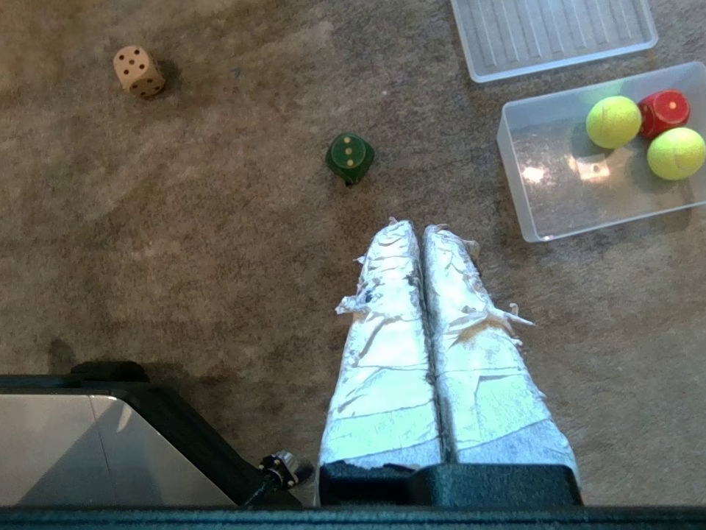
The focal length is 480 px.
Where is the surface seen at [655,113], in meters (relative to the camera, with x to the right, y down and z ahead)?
(0.401, -0.200, 0.606)

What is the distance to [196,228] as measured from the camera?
0.675m

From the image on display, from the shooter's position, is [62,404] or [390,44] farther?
[390,44]

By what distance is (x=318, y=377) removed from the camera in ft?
2.100

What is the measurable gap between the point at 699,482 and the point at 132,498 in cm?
68.1

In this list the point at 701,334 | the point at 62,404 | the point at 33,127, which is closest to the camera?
the point at 62,404

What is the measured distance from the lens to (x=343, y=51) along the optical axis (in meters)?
0.691

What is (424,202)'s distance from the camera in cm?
65.8

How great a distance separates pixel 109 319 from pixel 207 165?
25.1 cm

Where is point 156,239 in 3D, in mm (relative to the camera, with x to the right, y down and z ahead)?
(-273, -35, 677)

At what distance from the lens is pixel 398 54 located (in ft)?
2.246

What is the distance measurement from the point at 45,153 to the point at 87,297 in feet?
0.724

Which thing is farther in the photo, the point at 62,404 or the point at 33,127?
the point at 33,127

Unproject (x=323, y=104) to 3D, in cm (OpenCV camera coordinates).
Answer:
(-4.1, -22.8, 68.4)

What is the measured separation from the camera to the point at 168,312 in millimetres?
664

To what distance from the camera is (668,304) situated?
2.046ft

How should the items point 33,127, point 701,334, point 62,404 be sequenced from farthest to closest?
point 33,127 > point 701,334 > point 62,404

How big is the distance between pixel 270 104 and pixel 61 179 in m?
0.315

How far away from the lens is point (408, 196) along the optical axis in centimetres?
66.0

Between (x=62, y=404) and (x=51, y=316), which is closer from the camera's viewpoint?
(x=62, y=404)

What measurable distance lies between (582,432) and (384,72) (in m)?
0.567

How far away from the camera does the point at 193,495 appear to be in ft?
1.307

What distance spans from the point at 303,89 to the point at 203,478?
0.520m
